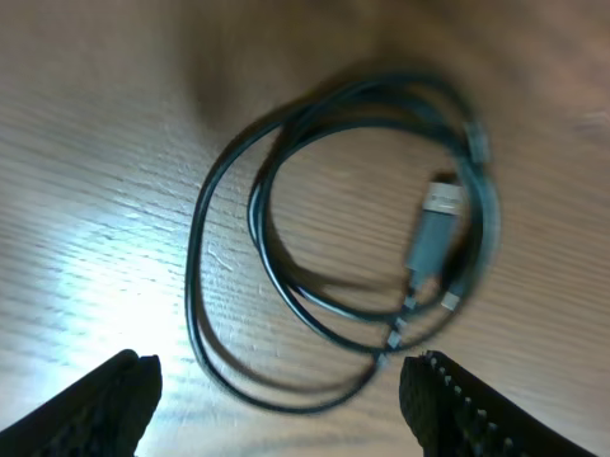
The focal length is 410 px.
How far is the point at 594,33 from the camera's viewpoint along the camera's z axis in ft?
0.547

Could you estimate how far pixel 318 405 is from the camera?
0.206m

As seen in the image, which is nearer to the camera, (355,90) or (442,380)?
(442,380)

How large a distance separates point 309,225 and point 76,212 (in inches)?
3.56

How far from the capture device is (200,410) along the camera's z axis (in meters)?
0.194

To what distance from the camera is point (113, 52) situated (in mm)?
136

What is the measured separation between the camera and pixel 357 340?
197 millimetres

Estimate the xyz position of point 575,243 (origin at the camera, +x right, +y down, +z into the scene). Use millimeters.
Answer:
(127, 7, 201)

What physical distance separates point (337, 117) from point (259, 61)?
3.5cm

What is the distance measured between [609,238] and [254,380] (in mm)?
182

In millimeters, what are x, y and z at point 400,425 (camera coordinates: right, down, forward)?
(51, 106, 222)

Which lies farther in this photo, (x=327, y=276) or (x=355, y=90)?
(x=327, y=276)

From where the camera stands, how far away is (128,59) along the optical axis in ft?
0.451

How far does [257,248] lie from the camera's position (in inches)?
6.63

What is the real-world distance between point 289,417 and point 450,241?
11.6 centimetres

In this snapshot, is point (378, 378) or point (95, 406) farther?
point (378, 378)

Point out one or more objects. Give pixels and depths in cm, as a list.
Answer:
- silver plug [430,248]: 17.9 cm

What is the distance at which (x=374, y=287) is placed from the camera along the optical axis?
18.8 cm
